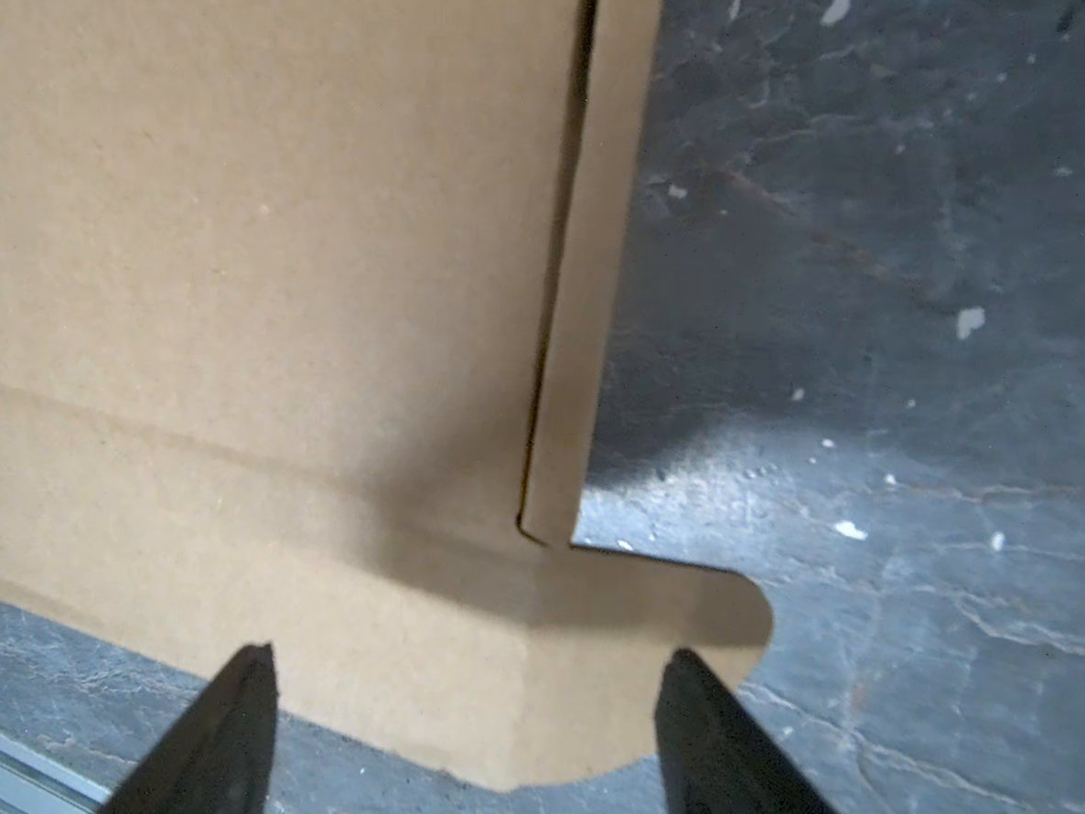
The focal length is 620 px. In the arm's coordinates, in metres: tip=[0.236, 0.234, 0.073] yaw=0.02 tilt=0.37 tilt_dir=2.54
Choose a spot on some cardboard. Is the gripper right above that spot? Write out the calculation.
Cardboard: at (136, 97)
Spot straight below the gripper: (556, 478)
Offset right in the image ≈ -0.064 m
Offset up in the image ≈ 0.081 m
Image right, in the arm's axes = (cos(yaw), sin(yaw)) = (cos(0.02), sin(0.02)) = (1.000, 0.020)
Image up, in the arm's axes = (-sin(yaw), cos(yaw)) = (-0.020, 1.000)
Move = offset right · image right + offset up · image up = -0.064 · (1.000, 0.020) + 0.081 · (-0.020, 1.000) = (-0.066, 0.080) m
Target = tip + move = (0.236, 0.234) + (-0.066, 0.080) = (0.170, 0.314) m
Length of the move = √((-0.066)² + 0.080²) = 0.104 m
Lined up (within 0.02 m)? 0.104 ≥ 0.02, so no
